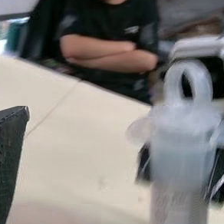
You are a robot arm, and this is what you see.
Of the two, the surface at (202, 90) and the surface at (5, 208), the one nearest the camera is the surface at (5, 208).
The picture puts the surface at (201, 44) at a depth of 23 centimetres.
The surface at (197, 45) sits 23 centimetres from the camera.
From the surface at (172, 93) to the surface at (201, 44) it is 4 centimetres.
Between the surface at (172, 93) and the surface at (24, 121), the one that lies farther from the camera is the surface at (172, 93).
